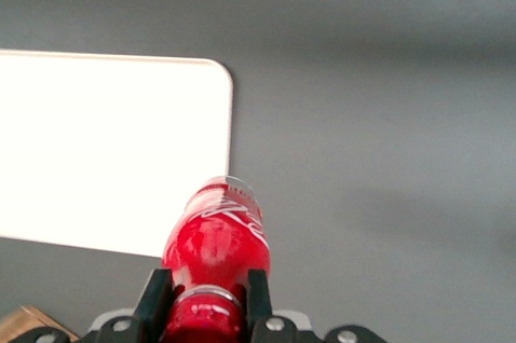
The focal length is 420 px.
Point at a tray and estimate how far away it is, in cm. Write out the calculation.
Pixel: (94, 150)
Endpoints: (91, 248), (100, 54)
Apparent size = sqrt((100 - 91)^2 + (248 - 54)^2) = 194 px
Physical size ≈ 26.7 cm
Distance from the camera = focal length * physical size / apparent size = 420 * 26.7 / 194 = 57.8 cm
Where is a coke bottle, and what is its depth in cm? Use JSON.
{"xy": [215, 241], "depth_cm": 15.6}
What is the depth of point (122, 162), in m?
0.559
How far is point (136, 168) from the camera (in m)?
0.557
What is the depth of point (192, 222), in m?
0.170
